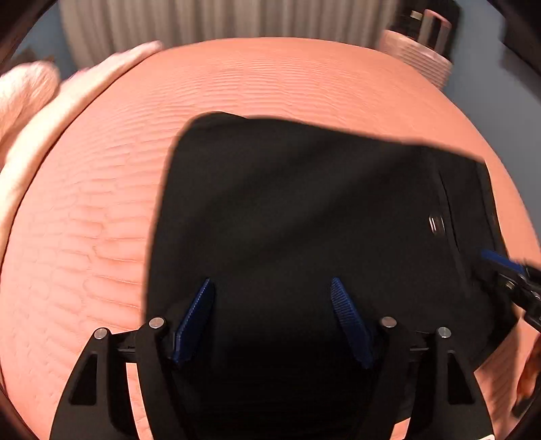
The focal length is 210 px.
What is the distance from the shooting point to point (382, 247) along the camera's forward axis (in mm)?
127

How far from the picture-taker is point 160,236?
0.440 ft

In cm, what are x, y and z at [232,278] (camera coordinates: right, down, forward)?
(-2.1, 2.9, 11.7)

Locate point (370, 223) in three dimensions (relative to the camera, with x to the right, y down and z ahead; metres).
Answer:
(0.070, -0.003, 0.136)

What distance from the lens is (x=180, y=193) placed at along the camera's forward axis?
149 mm

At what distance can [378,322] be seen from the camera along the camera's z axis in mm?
68

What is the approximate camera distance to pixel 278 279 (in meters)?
0.12

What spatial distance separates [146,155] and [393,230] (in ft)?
0.83

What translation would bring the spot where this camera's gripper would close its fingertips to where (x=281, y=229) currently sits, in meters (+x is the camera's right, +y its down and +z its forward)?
(0.007, -0.034, 0.001)

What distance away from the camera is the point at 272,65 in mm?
351

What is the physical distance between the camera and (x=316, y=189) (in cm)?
14.7

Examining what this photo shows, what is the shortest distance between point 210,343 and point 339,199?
0.12 metres

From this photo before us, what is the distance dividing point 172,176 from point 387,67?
2.419 ft

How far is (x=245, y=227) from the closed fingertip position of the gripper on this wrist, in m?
0.04

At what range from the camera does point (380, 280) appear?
11.6cm

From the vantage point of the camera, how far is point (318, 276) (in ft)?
0.39

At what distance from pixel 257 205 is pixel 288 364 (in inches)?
3.94

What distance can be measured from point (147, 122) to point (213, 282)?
0.26 metres

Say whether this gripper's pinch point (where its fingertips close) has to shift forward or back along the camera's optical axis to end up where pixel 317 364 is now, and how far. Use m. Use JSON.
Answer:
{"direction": "back", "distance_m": 0.039}

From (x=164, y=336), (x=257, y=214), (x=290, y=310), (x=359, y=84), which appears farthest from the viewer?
(x=359, y=84)

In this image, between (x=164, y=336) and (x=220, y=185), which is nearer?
(x=164, y=336)

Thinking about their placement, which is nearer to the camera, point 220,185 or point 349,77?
point 220,185

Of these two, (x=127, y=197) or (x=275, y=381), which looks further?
(x=127, y=197)

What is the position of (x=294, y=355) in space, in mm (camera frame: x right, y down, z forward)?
(13, 67, 95)

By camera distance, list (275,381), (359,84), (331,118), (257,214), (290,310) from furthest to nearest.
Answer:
1. (359,84)
2. (331,118)
3. (257,214)
4. (290,310)
5. (275,381)

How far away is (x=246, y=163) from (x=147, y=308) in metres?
0.13

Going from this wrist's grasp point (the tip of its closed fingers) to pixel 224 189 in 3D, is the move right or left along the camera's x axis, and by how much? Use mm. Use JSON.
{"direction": "left", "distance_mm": 33}
